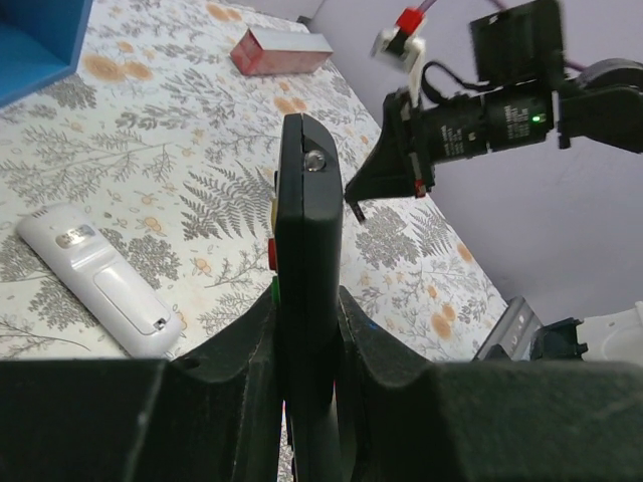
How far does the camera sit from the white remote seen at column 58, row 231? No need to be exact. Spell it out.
two hundred eighty-eight millimetres
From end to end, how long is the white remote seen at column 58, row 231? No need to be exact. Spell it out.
one hundred forty millimetres
